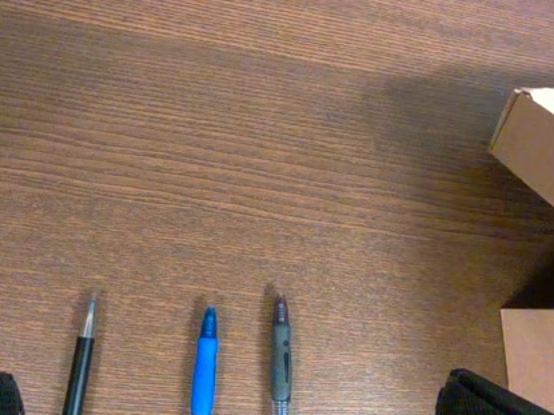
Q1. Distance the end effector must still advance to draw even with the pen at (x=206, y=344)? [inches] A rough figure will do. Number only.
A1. 4

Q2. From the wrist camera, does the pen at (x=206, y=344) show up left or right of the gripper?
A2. left

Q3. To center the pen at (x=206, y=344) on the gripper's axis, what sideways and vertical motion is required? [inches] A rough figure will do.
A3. left: 1 and down: 3

